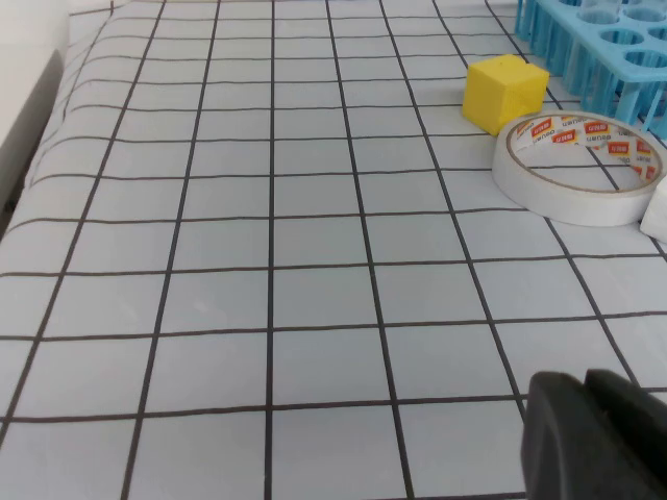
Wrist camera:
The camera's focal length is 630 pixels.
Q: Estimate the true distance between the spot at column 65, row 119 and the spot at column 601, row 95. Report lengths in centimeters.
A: 36.5cm
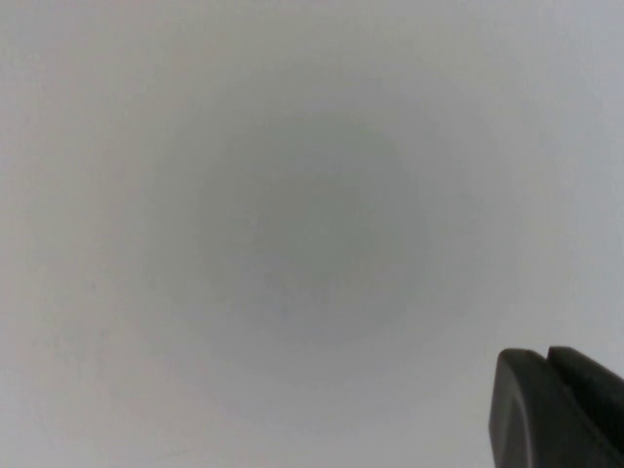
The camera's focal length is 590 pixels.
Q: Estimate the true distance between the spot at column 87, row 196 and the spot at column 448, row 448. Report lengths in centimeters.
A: 37.8cm
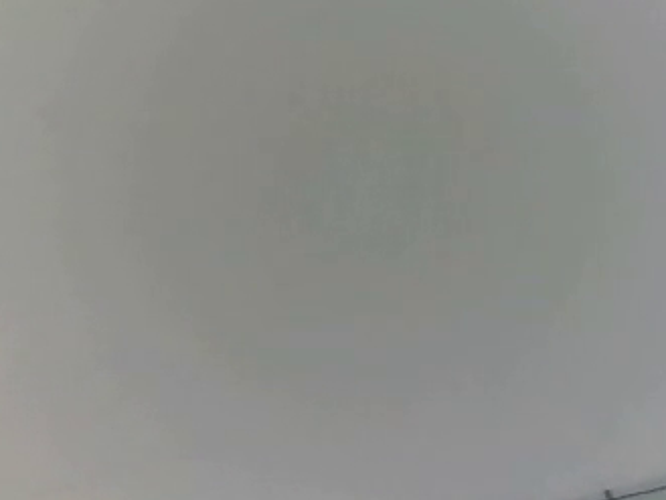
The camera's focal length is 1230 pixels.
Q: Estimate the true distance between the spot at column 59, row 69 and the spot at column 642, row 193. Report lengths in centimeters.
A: 32.0cm
